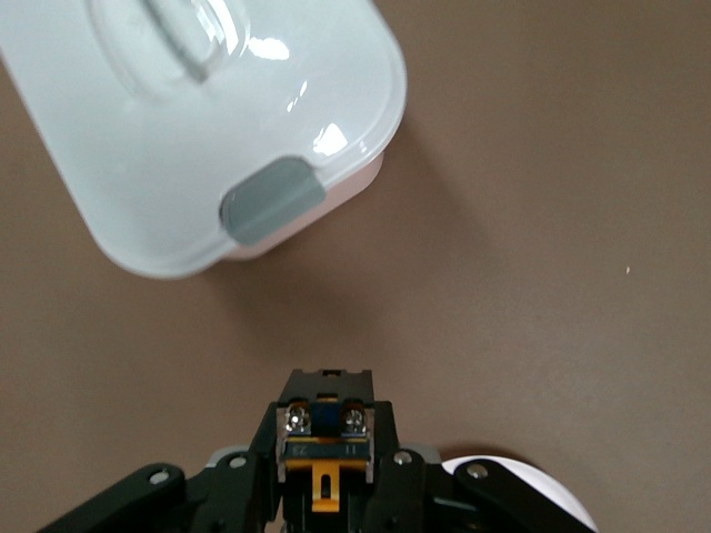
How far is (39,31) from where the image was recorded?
295 mm

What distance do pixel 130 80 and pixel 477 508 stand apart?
0.316 metres

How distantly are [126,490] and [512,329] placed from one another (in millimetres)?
343

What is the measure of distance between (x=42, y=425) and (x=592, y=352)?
0.542 meters

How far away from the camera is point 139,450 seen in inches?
16.65

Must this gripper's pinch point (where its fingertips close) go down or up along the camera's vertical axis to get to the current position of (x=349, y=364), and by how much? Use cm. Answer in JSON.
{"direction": "down", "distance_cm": 3.1}

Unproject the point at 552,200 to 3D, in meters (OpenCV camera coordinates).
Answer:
(0.178, -0.062, 0.391)

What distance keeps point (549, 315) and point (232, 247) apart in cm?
27.9

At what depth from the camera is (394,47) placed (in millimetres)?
267

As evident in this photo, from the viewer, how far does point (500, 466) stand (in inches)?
4.36

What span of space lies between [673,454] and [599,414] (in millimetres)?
66

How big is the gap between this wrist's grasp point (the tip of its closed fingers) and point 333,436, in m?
0.037

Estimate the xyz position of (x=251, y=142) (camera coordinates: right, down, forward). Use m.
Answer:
(-0.067, -0.079, 0.269)

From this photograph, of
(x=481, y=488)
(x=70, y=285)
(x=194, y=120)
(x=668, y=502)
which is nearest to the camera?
(x=481, y=488)

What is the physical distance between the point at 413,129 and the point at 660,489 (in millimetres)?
382

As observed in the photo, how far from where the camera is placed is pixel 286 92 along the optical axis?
269 mm

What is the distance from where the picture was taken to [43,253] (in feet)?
1.496

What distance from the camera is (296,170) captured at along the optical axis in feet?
0.861

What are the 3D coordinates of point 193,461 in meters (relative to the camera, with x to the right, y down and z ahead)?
(-0.159, 0.188, 0.414)

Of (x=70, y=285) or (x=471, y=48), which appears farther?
(x=70, y=285)

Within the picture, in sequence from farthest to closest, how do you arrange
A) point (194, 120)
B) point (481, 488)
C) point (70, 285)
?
point (70, 285) → point (194, 120) → point (481, 488)

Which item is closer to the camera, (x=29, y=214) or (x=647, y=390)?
(x=647, y=390)

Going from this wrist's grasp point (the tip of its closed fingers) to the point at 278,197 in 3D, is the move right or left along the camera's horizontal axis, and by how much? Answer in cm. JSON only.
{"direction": "left", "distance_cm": 3.8}

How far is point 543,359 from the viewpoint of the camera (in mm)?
380

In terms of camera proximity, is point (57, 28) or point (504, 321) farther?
point (504, 321)

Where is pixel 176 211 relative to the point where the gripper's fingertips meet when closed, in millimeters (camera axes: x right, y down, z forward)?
(-105, -96, 110)

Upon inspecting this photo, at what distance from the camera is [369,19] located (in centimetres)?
26.6
